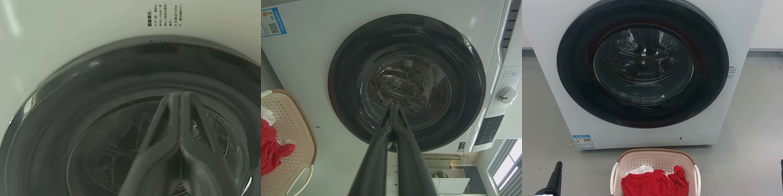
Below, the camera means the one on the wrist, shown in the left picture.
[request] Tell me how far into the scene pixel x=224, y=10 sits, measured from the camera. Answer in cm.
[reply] 40.4
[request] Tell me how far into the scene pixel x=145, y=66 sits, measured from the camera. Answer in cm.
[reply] 42.6
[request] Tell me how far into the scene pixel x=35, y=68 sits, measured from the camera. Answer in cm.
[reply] 46.0
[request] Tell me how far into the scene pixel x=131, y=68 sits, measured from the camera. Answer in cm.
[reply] 42.8
